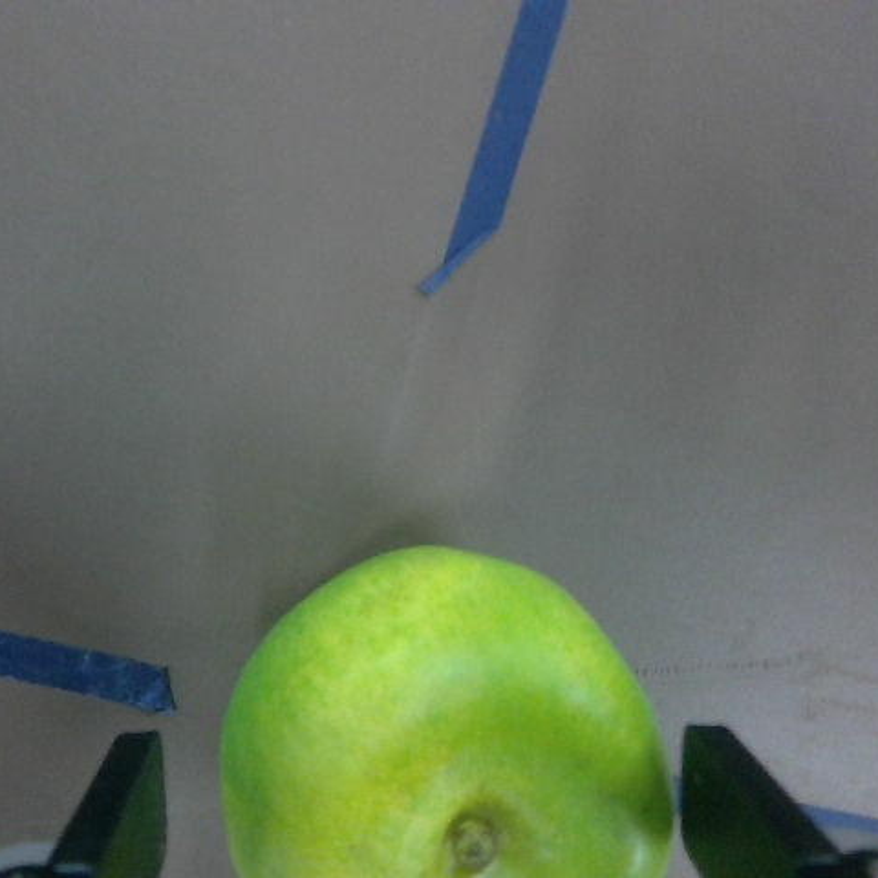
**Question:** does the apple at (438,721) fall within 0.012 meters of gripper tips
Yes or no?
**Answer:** No.

